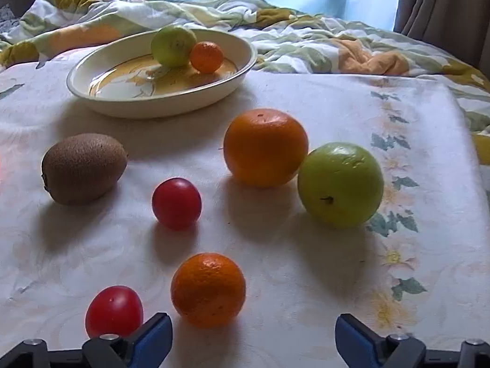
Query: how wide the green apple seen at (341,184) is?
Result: 5.1 cm
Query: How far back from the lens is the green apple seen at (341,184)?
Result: 19.3 cm
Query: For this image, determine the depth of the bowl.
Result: 25.9 cm
